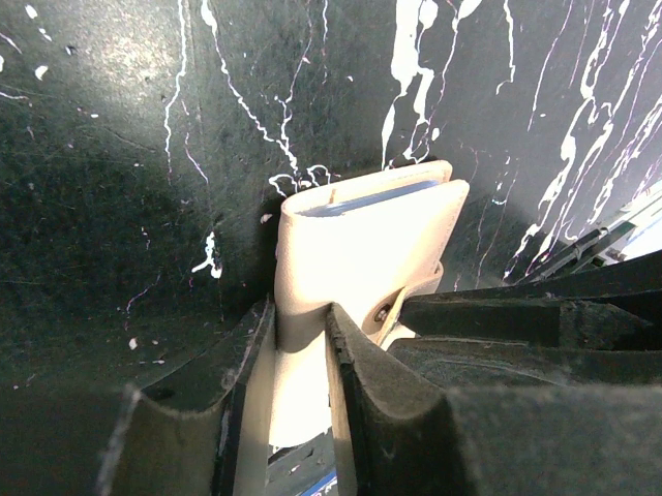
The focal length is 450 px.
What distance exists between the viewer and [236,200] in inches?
4.62

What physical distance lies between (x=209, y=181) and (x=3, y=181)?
0.141 ft

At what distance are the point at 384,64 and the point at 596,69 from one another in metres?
0.152

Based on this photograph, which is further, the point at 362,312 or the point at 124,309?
the point at 362,312

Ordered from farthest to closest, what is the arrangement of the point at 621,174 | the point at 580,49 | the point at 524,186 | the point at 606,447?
the point at 621,174 → the point at 524,186 → the point at 580,49 → the point at 606,447

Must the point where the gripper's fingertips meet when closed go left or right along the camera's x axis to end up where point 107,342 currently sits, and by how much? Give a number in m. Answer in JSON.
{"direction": "left", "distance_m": 0.047}

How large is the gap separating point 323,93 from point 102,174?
5.9 cm

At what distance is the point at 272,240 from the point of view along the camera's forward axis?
5.28 inches

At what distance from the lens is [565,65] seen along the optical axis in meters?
0.198

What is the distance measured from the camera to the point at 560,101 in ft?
0.704

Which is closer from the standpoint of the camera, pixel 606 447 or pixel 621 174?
pixel 606 447

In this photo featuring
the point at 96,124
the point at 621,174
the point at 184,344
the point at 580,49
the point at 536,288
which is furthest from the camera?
the point at 621,174

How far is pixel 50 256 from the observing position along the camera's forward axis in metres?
0.091

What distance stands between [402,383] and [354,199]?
2.87 inches

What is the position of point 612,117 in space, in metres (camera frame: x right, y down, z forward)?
(0.167, -0.078, 0.273)

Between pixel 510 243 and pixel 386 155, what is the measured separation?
0.154 m

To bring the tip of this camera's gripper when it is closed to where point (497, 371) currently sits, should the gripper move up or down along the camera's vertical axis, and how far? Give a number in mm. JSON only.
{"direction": "down", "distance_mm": 18}

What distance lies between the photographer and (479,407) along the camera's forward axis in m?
0.033

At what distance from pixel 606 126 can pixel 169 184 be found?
27.2 centimetres

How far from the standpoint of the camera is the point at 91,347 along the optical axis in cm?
11.0

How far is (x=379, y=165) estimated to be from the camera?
15.0cm

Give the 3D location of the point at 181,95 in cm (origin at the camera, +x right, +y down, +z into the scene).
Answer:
(-3.2, -3.2, 9.3)

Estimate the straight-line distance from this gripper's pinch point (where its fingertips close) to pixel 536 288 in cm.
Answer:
8.1

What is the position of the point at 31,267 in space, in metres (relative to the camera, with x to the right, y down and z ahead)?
(-0.063, 0.004, 0.090)

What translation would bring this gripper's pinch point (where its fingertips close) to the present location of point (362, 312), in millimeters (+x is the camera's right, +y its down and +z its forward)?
(22, 4, 13)

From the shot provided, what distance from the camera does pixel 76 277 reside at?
98mm
